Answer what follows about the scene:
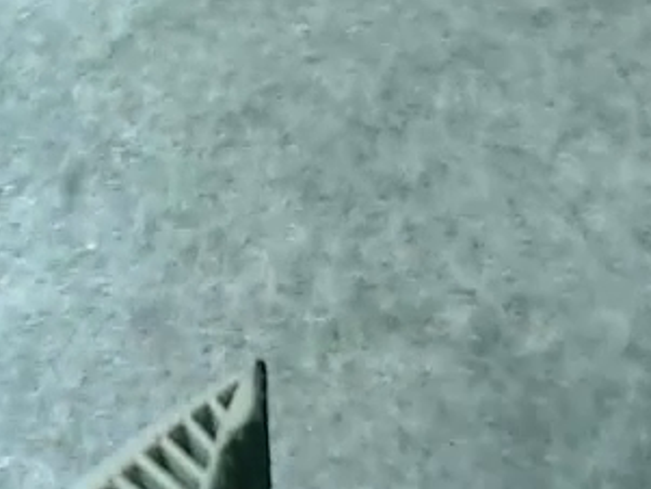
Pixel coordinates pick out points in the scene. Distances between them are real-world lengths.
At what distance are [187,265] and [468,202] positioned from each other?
60mm

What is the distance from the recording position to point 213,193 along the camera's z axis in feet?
0.685

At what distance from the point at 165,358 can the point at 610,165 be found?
99 mm

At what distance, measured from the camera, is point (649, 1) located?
0.207m

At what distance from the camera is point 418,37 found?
0.213 m

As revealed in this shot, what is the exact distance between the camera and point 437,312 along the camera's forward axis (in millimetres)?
192

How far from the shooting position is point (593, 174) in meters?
0.196

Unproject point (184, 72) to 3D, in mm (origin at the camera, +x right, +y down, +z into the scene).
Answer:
(-31, -38, 220)

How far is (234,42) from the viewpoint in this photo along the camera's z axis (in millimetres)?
221

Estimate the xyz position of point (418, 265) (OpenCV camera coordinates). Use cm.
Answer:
(1.9, 0.4, 19.6)

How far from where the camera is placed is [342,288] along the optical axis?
0.197 meters

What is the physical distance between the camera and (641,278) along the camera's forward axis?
0.187 metres

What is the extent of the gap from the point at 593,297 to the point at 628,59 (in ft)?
0.173

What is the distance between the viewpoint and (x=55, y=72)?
0.226 m

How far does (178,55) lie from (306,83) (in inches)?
1.21

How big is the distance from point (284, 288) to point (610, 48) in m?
0.085

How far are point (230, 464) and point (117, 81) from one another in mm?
131

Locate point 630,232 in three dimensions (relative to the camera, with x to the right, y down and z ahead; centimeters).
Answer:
(6.0, -0.2, 19.0)
